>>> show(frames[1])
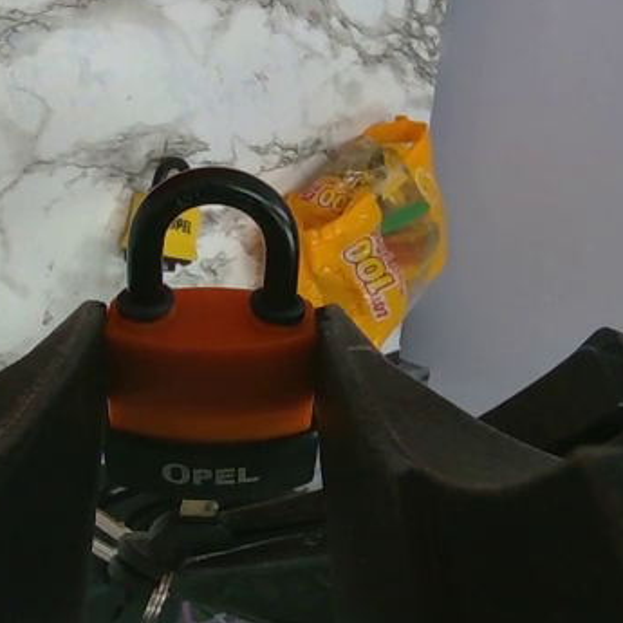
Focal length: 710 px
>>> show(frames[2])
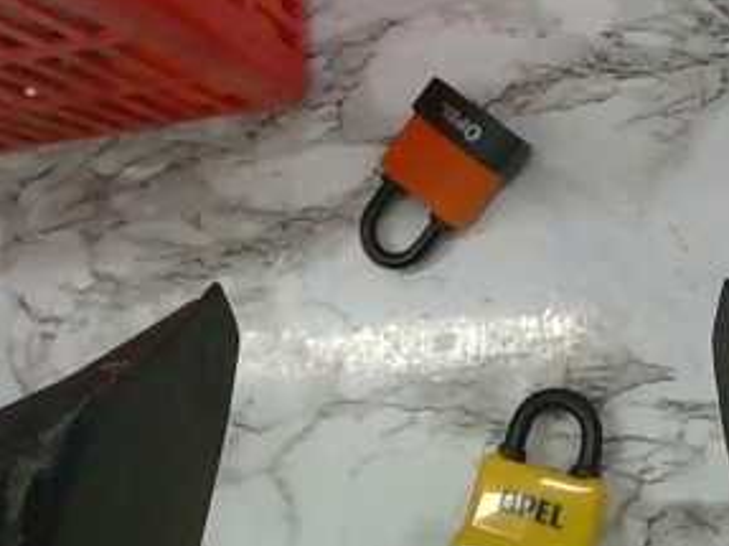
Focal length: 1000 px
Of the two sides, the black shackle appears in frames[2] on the right.
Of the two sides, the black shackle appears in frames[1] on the left.
